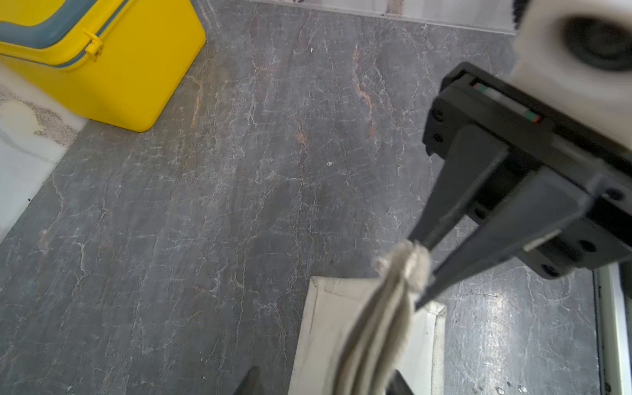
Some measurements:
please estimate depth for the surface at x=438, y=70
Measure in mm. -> Roughly 373 mm.
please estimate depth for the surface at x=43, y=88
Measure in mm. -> Roughly 356 mm.
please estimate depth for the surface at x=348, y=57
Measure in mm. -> Roughly 393 mm.
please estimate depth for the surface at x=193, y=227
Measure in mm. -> Roughly 332 mm.
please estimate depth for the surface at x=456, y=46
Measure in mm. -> Roughly 383 mm.
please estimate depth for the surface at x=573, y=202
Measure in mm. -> Roughly 89 mm.
